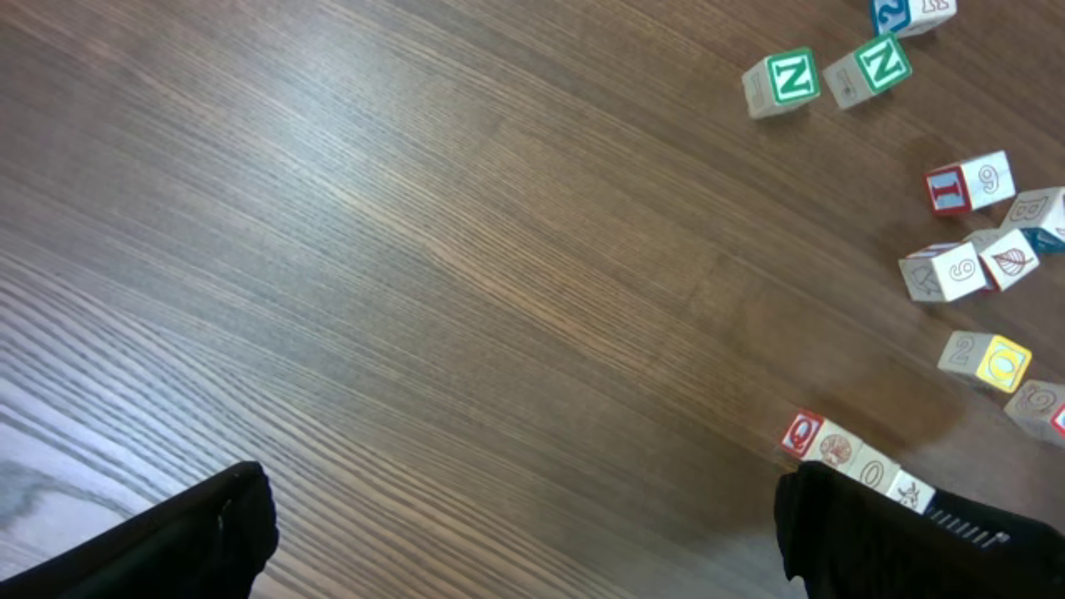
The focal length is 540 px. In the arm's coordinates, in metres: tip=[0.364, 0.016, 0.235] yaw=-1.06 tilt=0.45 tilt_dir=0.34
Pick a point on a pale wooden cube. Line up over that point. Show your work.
Pale wooden cube: at (941, 268)
Spot straight below the gripper: (499, 348)
Gap right in the picture ≈ 0.273 m
Gap up in the picture ≈ 0.052 m
Picture right, in the arm's axes = (cos(yaw), sin(yaw)) = (cos(-1.06), sin(-1.06)) = (0.489, -0.872)
Picture up, in the arm's axes = (-sin(yaw), cos(yaw)) = (0.872, 0.489)
Move = gap right · picture right + gap up · picture up = 0.273 · (0.489, -0.872) + 0.052 · (0.872, 0.489) = (0.179, -0.213) m
Target = tip + move = (0.364, 0.016) + (0.179, -0.213) = (0.543, -0.197) m
Distance to move = √(0.179² + (-0.213)²) = 0.278 m
Already lined up (within 0.02 m)? 0.278 ≥ 0.02, so no
